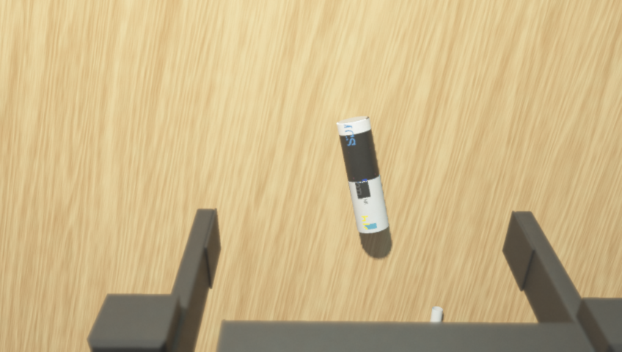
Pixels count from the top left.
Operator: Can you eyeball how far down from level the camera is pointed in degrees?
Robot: 77 degrees
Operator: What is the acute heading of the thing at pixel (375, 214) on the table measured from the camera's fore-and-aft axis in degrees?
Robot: 7 degrees
